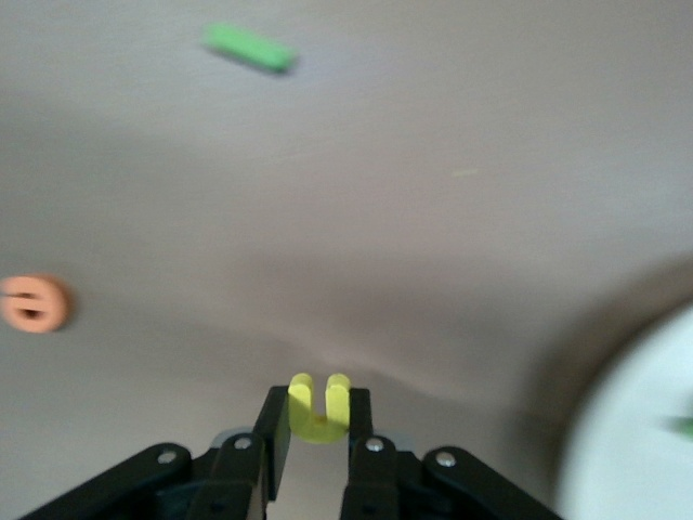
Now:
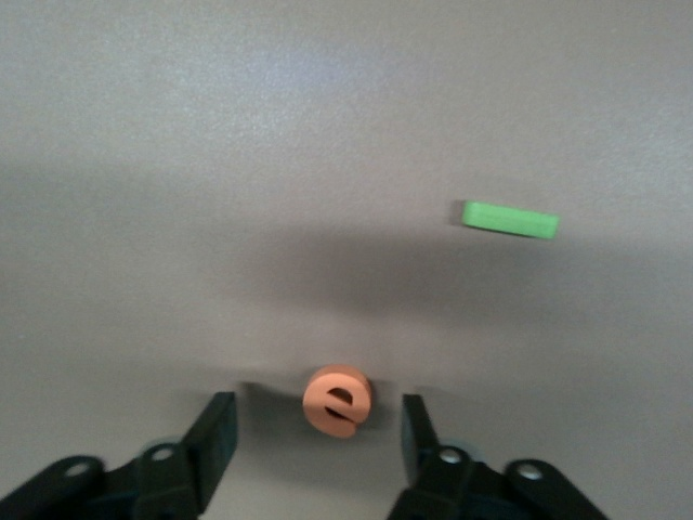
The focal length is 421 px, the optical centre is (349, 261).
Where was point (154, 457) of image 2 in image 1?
on the gripper
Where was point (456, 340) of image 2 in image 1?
[199, 160]
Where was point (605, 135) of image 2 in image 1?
out of view
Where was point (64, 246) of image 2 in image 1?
out of view
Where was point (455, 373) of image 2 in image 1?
[195, 192]
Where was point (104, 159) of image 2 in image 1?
out of view
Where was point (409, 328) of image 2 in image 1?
[158, 141]
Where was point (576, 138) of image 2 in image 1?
out of view
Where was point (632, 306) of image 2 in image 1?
[358, 157]
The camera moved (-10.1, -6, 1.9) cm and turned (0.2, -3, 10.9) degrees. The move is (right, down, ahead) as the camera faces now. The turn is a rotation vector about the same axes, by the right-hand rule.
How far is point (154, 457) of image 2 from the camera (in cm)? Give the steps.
Same point in image 1: it moves with the camera, so can't triangulate
Depth ≈ 11.0 cm
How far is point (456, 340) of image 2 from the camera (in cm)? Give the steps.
Same point in image 1: (199, 160)
Lens distortion: small
Without the rotation = (199, 160) rotated by (-0.2, 3, -10.9) degrees = (208, 191)
Disparity in x = 208 - 456 = -248 px
Pixels from centre = 208 - 349 = -141 px
Depth = (focal length · move right - pixels from centre · move ahead) / disparity = (421 · (-10.1) - (-141) · 1.9) / (-248) = (-4252.1 - (-267.9)) / (-248) = -3984.2 / (-248) = 16.1 cm
